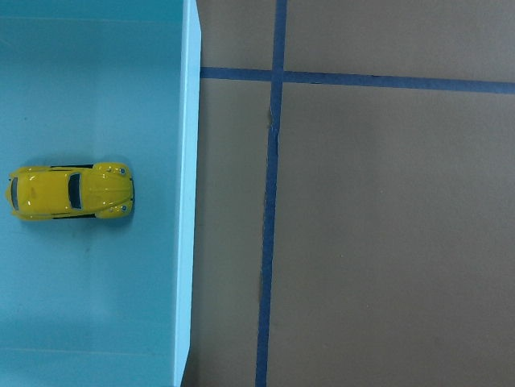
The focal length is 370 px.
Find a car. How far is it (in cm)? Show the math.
Pixel: (97, 189)
Edge pixels: (68, 165), (70, 218)
Size in pixels = sqrt((70 - 68)**2 + (218 - 165)**2) = 53 px
Physical size ~ 4.5 cm
Distance from the camera = focal length * physical size / size in pixels = 370 * 4.5 / 53 = 31.4 cm
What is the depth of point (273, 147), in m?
0.343
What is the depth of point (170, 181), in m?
0.341
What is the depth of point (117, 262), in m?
0.341
